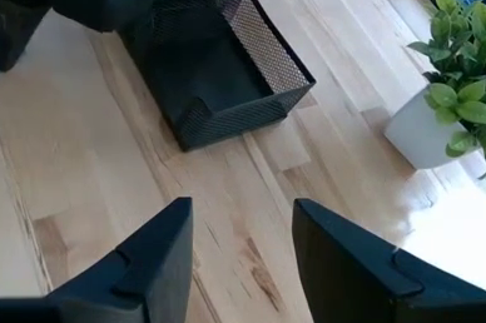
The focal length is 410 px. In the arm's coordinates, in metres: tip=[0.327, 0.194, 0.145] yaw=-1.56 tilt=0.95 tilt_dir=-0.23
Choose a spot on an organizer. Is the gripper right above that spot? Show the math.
Organizer: at (222, 82)
Spot straight below the gripper: (142, 309)
Error right in the image ≈ 0.054 m
Error up in the image ≈ 0.188 m
Image right, in the arm's axes = (cos(yaw), sin(yaw)) = (cos(-1.56), sin(-1.56)) = (0.011, -1.000)
Image up, in the arm's axes = (-sin(yaw), cos(yaw)) = (1.000, 0.011)
Move = error right · image right + error up · image up = 0.054 · (0.011, -1.000) + 0.188 · (1.000, 0.011) = (0.189, -0.052) m
Goal = tip + move = (0.327, 0.194) + (0.189, -0.052) = (0.516, 0.142) m
Length of the move = √(0.189² + (-0.052)²) = 0.196 m
Lined up (within 0.02 m)? 0.196 ≥ 0.02, so no
